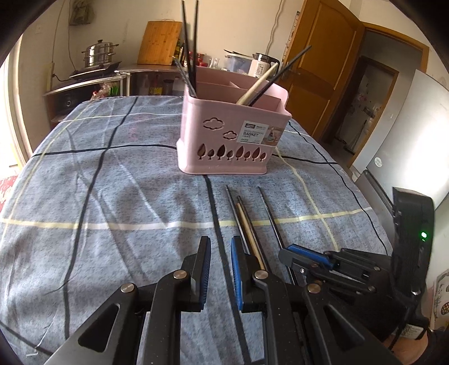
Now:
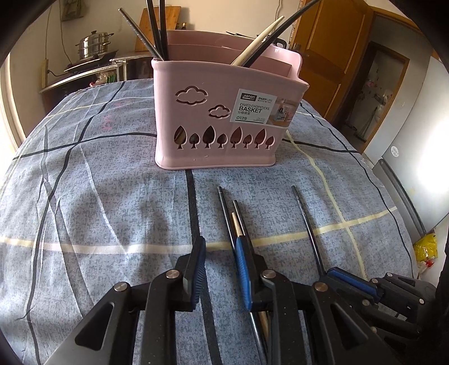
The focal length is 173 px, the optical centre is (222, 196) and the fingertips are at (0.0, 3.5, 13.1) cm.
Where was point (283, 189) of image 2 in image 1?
[272, 190]
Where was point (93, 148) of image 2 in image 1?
[125, 154]
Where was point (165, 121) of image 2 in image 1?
[193, 139]
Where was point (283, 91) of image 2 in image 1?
[273, 121]
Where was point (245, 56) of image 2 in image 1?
[249, 96]
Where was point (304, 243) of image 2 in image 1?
[288, 226]
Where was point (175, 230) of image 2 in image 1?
[201, 213]
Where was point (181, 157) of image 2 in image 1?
[200, 166]
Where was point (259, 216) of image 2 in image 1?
[256, 207]
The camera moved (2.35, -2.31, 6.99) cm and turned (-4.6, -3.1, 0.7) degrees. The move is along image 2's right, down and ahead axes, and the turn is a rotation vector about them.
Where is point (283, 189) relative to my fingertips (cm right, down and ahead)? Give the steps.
Match in image 1: (272, 190)
Lens distortion: small
With the camera's turn undone = (272, 190) rotated by (4.6, 3.1, -0.7) degrees = (283, 175)
Disparity in y = 175 − 189 = -14 px
Pixels from centre = 175 − 196 = -21 px
Depth = (focal length × move down − pixels from centre × move ahead) ÷ disparity = (173 × (-2.31) − (-21) × 6.99) ÷ (-14) = (-399.63 − (-146.79)) ÷ (-14) = -252.84 ÷ (-14) = 18.1 cm
Right of the camera ≈ 6.6 cm
Down from the camera ≈ -0.7 cm
From the fingertips = (right, down, depth) − fingertips = (6.6, -0.7, 18.1) − (0.0, 3.5, 13.1) = (6.6, -4.2, 5.0) cm
Between the fingers? no
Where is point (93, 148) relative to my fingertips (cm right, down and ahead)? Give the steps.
Match in image 1: (125, 154)
Lens distortion: too large to triangulate
Depth ≈ 16.9 cm
Right of the camera ≈ -16.4 cm
Down from the camera ≈ -6.1 cm
From the fingertips = (right, down, depth) − fingertips = (-16.4, -6.1, 16.9) − (0.0, 3.5, 13.1) = (-16.4, -9.6, 3.8) cm
Between the fingers? no
